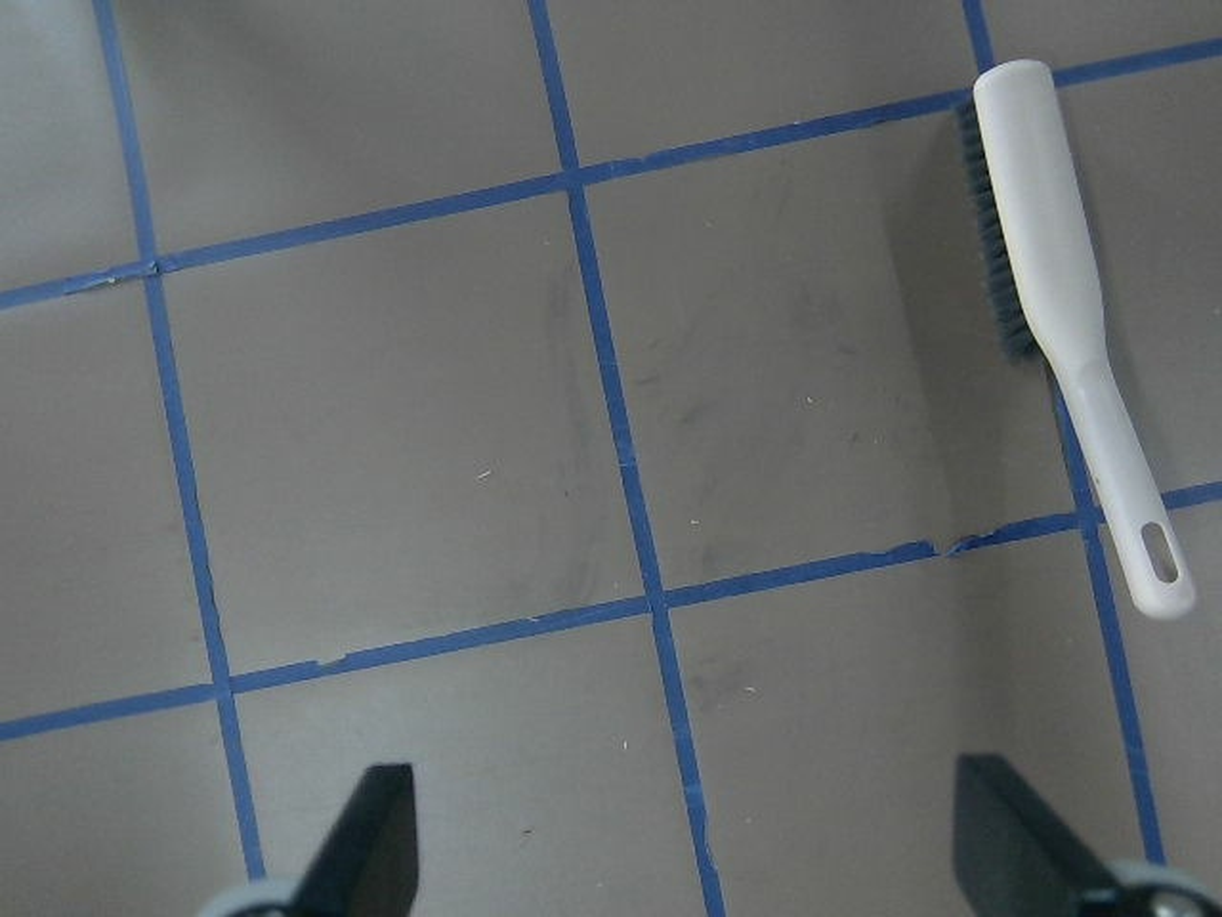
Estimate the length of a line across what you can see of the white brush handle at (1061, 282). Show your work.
Physical size: about 27.2 cm
Edge pixels: (1001, 65), (1155, 617)
Apparent size = sqrt((1155 - 1001)^2 + (617 - 65)^2) = 573 px
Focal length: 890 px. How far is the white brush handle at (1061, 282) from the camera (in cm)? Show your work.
Distance from the camera = focal length * physical size / apparent size = 890 * 27.2 / 573 = 42.2 cm
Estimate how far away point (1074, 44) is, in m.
0.48
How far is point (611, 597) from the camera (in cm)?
48.6
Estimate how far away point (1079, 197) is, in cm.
44.0
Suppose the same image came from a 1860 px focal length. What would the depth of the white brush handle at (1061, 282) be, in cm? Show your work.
Distance from the camera = focal length * physical size / apparent size = 1860 * 27.2 / 573 = 88.3 cm
